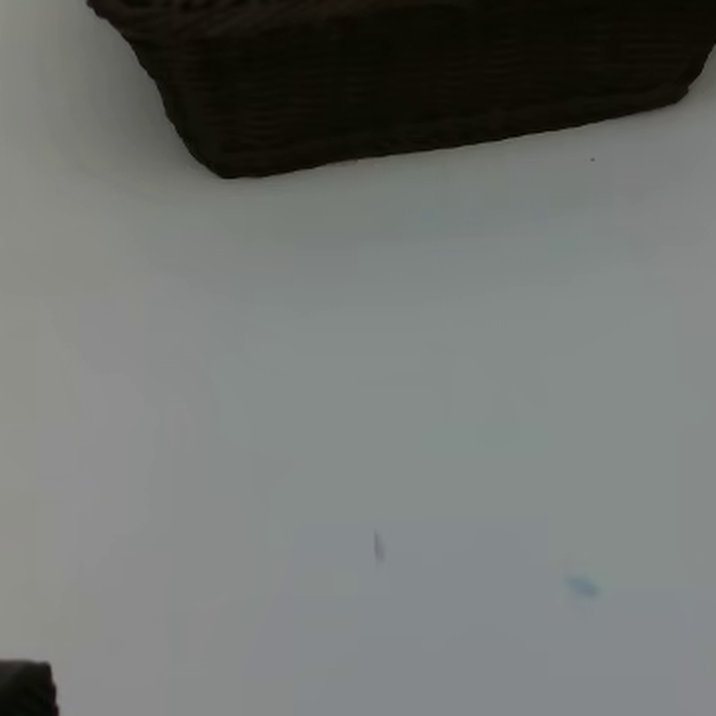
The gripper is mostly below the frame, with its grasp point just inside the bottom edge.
the dark basket at pixel (x=422, y=54) camera distance: 0.502m.
Up/down to aim the fingers at the dark basket at pixel (x=422, y=54) (camera frame): Up.
side offset from the gripper to the dark basket at pixel (x=422, y=54): 0.005m to the left.
